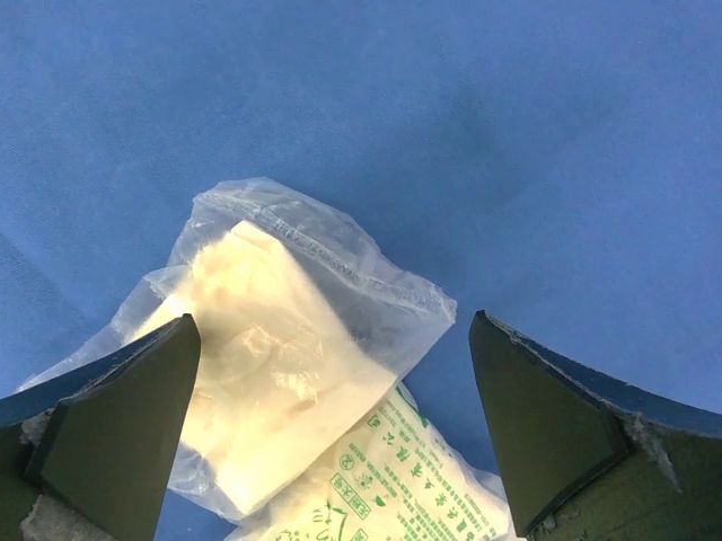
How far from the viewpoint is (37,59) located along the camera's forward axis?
13.0 centimetres

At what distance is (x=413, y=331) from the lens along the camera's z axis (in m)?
0.17

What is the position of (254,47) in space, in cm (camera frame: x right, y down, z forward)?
(-3.2, -6.7, 14.4)

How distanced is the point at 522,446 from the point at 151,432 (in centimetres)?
8.4

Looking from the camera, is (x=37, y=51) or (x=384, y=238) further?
(x=384, y=238)

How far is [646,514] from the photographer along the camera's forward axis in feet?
0.22

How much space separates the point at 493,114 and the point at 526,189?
3.1cm

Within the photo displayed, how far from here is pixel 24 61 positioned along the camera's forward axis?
12.9 cm

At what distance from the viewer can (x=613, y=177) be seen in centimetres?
19.4

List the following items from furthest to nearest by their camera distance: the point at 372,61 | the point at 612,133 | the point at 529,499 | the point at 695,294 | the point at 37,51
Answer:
1. the point at 695,294
2. the point at 612,133
3. the point at 372,61
4. the point at 37,51
5. the point at 529,499

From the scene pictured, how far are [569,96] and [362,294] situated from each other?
0.340ft

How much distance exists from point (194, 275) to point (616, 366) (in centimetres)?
18.8

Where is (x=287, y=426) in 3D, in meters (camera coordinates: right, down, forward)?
(-0.024, 0.051, 0.156)

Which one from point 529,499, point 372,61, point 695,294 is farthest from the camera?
point 695,294

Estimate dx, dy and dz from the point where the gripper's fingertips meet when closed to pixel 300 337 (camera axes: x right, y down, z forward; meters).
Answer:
(-0.010, 0.004, 0.004)

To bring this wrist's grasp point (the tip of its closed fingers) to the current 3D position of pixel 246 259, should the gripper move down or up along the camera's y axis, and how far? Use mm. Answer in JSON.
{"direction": "up", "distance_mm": 20}

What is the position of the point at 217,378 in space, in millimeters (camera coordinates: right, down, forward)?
(-46, 34, 152)

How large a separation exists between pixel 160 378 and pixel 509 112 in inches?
5.58

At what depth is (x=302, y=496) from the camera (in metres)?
0.17

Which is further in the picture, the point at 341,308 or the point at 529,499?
the point at 341,308

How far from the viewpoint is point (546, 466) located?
0.322 ft

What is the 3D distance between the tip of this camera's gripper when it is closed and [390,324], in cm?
2.5

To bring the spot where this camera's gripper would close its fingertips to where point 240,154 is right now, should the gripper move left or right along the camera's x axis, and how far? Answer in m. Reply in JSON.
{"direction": "left", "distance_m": 0.029}

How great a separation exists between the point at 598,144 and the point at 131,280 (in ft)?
0.57

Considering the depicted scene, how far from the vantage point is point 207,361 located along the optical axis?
0.491 feet

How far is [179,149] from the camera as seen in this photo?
0.15 m
